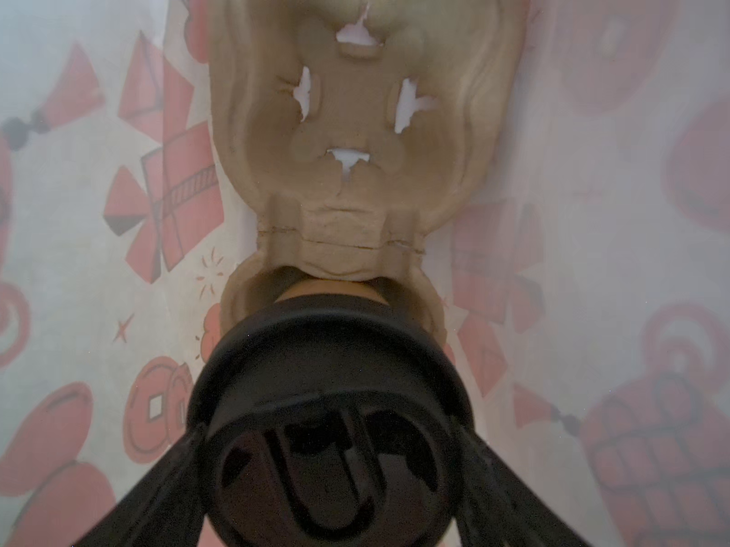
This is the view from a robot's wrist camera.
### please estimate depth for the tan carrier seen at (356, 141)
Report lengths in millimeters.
Roughly 139 mm.

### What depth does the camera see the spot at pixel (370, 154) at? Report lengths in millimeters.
140 mm, roughly.

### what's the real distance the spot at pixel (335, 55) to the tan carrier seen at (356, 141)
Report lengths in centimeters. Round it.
About 3 cm apart.

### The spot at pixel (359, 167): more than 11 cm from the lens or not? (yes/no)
Yes.

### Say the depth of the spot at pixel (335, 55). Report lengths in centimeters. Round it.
It's roughly 13 cm from the lens.

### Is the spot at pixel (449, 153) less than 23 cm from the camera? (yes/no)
Yes.

